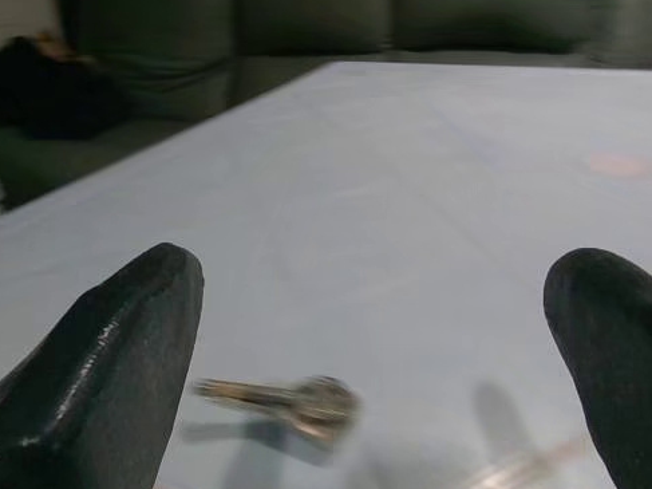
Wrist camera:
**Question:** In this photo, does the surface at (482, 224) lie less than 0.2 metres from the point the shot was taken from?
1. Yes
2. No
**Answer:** 2. No

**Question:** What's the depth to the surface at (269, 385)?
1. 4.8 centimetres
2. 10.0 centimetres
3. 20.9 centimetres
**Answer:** 3. 20.9 centimetres

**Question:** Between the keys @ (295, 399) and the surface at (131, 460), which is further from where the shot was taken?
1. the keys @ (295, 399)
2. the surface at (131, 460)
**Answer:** 1. the keys @ (295, 399)

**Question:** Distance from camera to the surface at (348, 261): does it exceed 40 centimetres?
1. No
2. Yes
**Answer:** 1. No

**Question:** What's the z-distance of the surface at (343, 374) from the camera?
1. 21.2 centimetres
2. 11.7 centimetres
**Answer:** 1. 21.2 centimetres

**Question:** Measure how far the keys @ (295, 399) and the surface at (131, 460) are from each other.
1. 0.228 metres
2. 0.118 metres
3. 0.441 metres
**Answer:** 2. 0.118 metres

